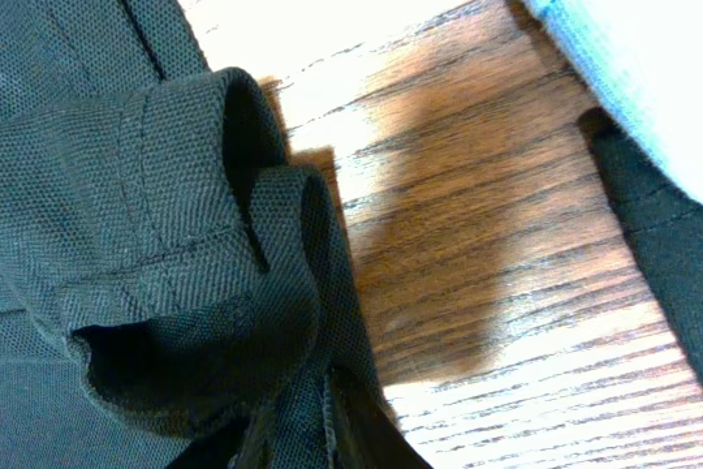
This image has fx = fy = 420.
1. Would the black fabric near (671, 227) require a move to the left to line up with the stationary gripper?
A. Yes B. No
A. Yes
2. Should the gripper move down or up in the image if it needs to back off from the black fabric near (671, 227)?
A. up B. down
B. down
3. To bring the black fabric near (671, 227) over to the light blue garment near (638, 44), does the robot need to move it down or up in the image?
A. up B. down
A. up
4. Name the horizontal side of the light blue garment near (638, 44), as seen in the picture, where the gripper is.
A. right B. left
B. left
